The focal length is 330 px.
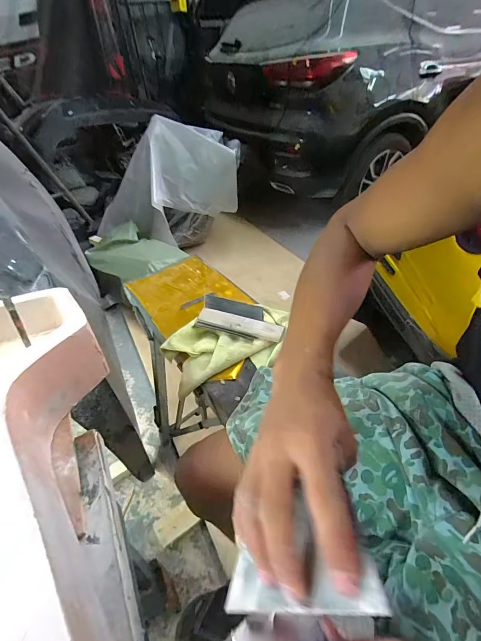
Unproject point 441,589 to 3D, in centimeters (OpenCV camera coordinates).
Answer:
(22.0, 29.4, 36.1)

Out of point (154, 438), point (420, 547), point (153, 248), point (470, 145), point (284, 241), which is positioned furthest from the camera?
point (284, 241)

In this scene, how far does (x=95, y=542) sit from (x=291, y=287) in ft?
5.267

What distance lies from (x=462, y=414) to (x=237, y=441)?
0.921 ft

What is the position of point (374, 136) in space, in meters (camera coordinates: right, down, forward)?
(0.868, -1.196, 2.144)

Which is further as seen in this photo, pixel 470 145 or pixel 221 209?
pixel 221 209

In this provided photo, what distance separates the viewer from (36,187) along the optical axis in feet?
4.912

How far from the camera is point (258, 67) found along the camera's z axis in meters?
2.101

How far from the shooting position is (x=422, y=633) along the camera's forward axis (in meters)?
0.355

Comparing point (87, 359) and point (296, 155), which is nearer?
point (87, 359)

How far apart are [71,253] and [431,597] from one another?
1.582 meters

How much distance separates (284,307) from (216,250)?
30.57 inches

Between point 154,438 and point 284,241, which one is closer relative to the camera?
point 154,438

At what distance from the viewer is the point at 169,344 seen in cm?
70.6

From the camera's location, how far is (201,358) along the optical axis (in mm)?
691

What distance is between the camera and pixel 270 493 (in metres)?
0.212

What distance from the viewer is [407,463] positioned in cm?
38.7

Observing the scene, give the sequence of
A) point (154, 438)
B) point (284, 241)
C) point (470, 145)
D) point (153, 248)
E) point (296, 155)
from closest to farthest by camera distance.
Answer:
point (470, 145) → point (154, 438) → point (153, 248) → point (296, 155) → point (284, 241)

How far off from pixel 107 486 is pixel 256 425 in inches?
9.38

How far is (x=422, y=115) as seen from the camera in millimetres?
2156

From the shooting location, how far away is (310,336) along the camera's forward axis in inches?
12.95

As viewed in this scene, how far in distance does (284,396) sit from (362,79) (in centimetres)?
251.6

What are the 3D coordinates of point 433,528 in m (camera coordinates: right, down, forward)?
(0.205, 0.221, 0.351)
